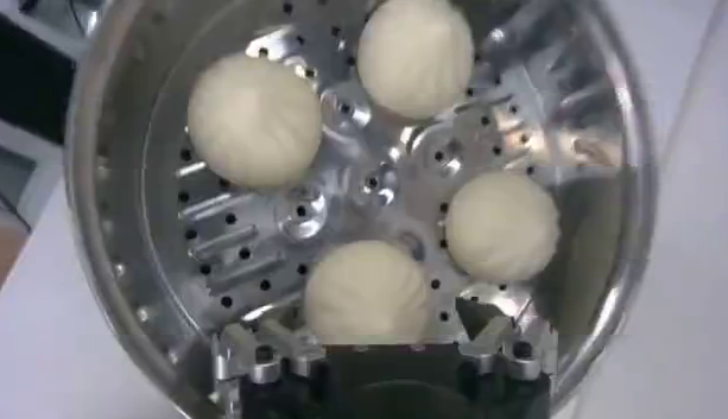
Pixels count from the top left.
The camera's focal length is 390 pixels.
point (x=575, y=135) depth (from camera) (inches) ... 10.0
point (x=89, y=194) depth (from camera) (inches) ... 6.3
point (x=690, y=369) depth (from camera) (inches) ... 17.9
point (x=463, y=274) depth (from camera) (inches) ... 10.4
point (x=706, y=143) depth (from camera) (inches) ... 17.6
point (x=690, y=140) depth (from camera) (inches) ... 18.3
